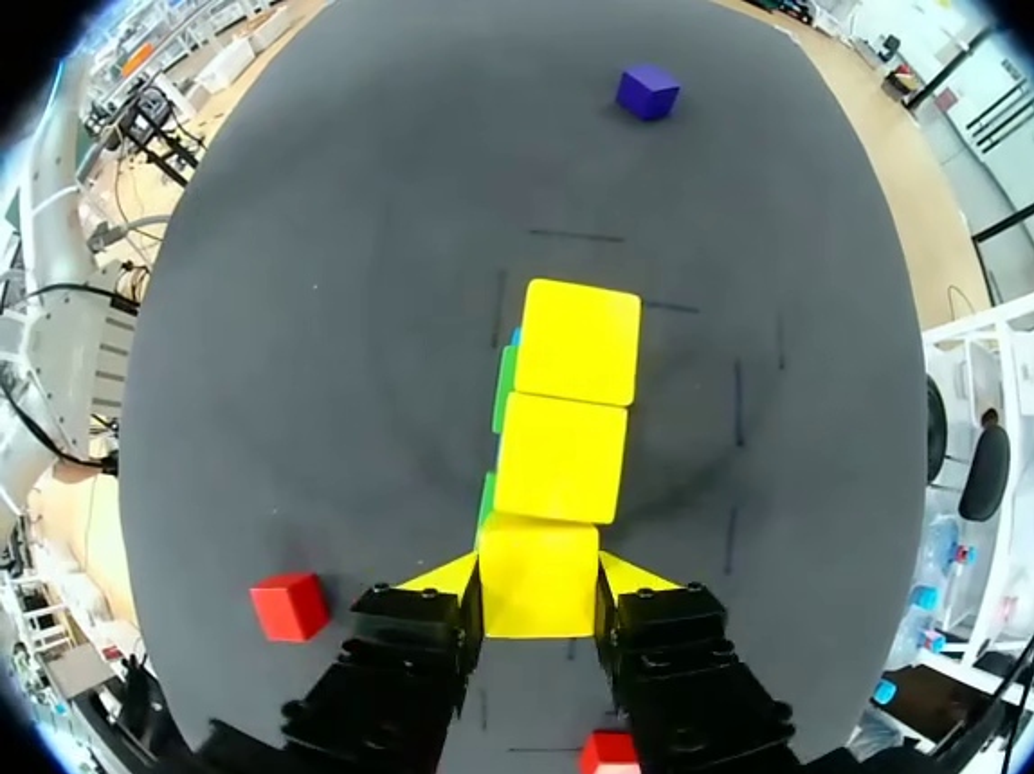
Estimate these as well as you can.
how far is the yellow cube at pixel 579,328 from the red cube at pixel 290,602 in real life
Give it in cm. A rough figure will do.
18 cm

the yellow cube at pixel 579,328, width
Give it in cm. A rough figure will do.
3 cm

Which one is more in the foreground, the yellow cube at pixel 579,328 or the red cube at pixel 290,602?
the yellow cube

